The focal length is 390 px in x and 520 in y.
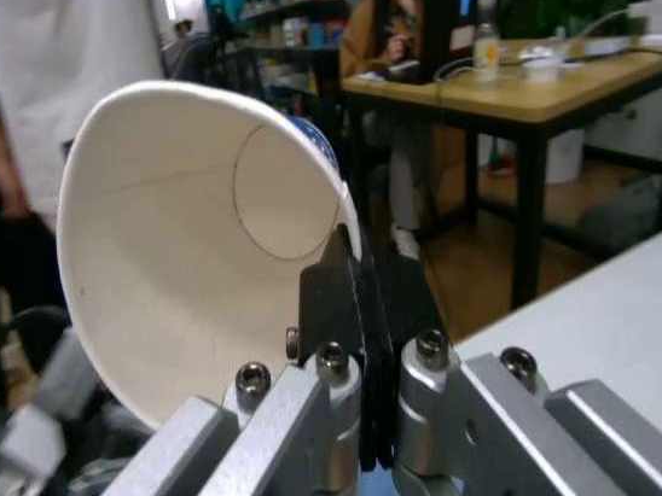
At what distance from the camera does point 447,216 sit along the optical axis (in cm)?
223.5

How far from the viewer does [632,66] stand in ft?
3.617

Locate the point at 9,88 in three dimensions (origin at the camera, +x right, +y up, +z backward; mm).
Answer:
(-570, 212, -657)

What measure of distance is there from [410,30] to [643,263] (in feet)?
5.032

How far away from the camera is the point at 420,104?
1.339 meters

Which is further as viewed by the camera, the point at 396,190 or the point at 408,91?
the point at 396,190

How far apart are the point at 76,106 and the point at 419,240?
1.705 m

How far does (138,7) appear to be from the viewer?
698 mm

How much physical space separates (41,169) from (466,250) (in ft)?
6.063

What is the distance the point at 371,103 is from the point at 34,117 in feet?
3.919

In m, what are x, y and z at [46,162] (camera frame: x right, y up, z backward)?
(-0.526, 0.119, -0.691)

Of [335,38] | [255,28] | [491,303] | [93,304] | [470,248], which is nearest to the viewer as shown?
[93,304]

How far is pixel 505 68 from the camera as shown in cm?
135.8

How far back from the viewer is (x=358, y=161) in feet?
5.907

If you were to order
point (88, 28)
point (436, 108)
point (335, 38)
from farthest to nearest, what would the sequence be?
point (335, 38) → point (436, 108) → point (88, 28)

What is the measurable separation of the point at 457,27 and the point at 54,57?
1.209 meters

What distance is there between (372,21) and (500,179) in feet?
4.216

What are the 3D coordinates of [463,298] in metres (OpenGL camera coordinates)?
(0.583, -0.170, -1.764)

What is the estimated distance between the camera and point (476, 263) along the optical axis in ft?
6.422

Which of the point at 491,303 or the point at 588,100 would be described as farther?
the point at 491,303

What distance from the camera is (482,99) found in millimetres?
1107

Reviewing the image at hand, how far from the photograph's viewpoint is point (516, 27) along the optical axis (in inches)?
89.96

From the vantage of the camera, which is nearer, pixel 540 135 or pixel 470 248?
pixel 540 135
